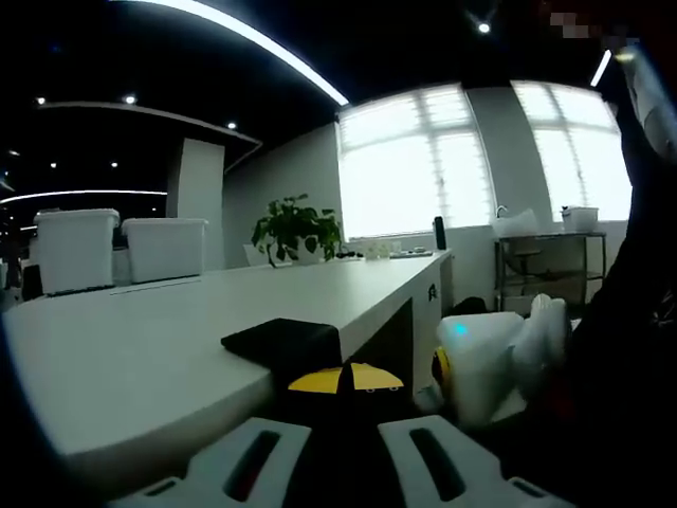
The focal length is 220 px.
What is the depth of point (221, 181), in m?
2.857
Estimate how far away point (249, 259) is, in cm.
144.2
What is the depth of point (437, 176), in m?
2.149
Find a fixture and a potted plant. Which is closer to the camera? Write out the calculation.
Fixture: pixel (340, 100), depth ~ 216.8 cm
Potted plant: pixel (302, 232), depth ~ 95.4 cm
Depths: 95.4 < 216.8
Closer: potted plant
